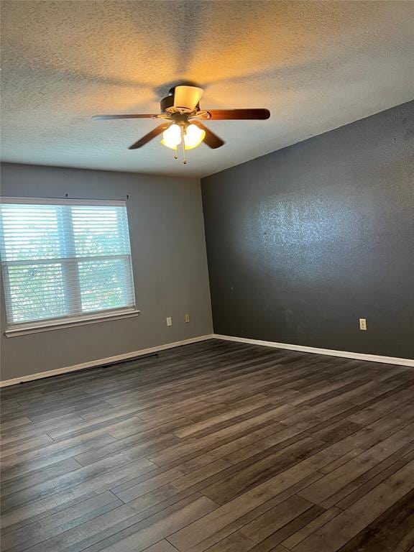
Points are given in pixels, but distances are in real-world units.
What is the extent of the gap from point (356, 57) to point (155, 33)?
1.30 m

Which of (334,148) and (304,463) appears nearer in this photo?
(304,463)

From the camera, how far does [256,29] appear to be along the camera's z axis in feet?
6.85

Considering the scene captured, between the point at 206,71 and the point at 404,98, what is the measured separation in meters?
1.85

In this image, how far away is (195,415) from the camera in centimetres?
288

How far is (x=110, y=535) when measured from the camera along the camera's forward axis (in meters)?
1.65

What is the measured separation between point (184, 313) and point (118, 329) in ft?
3.30

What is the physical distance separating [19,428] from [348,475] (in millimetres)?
2332

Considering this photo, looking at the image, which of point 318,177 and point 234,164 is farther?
point 234,164

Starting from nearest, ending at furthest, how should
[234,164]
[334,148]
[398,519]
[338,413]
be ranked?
1. [398,519]
2. [338,413]
3. [334,148]
4. [234,164]

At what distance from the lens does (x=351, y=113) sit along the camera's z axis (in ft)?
11.7

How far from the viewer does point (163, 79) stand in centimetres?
254

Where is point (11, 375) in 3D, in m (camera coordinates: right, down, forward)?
(-2.05, 1.05, 4.12)

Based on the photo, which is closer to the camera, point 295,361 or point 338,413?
point 338,413

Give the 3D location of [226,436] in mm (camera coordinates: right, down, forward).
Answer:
(121, 1020, 2490)

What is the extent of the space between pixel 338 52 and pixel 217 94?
87cm

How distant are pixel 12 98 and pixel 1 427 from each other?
239 cm

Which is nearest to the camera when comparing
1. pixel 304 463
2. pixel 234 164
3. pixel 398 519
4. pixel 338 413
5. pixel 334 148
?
pixel 398 519

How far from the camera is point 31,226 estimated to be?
4297mm

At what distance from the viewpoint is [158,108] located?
120 inches

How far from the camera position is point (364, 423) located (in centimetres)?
250

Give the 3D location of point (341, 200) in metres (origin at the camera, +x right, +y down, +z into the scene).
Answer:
(1.36, -0.77, 3.99)

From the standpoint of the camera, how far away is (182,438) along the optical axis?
8.26ft
